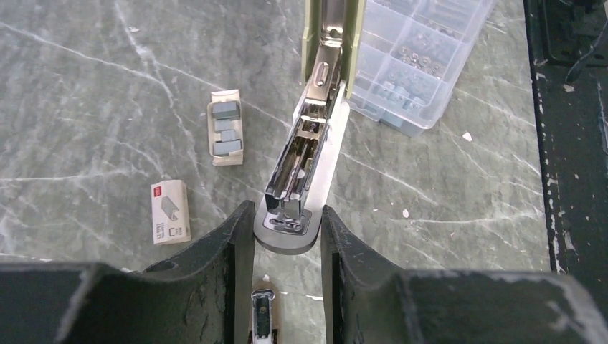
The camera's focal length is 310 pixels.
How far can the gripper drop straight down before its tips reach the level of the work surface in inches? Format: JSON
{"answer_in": 5.6}
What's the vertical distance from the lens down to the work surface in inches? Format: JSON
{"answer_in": 11.4}
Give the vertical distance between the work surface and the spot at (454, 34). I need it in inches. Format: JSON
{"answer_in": 1.5}
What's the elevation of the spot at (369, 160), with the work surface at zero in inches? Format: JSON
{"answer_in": 0.0}
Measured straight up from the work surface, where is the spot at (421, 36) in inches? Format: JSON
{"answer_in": 1.4}
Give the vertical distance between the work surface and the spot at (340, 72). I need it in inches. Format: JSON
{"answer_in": 6.1}
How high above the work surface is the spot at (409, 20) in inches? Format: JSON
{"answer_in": 1.5}
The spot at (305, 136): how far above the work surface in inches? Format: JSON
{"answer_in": 6.3}
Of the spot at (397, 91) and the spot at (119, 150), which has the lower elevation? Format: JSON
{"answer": "spot at (119, 150)"}
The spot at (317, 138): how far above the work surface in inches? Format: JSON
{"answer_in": 6.3}
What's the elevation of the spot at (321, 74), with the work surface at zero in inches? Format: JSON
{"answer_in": 6.3}
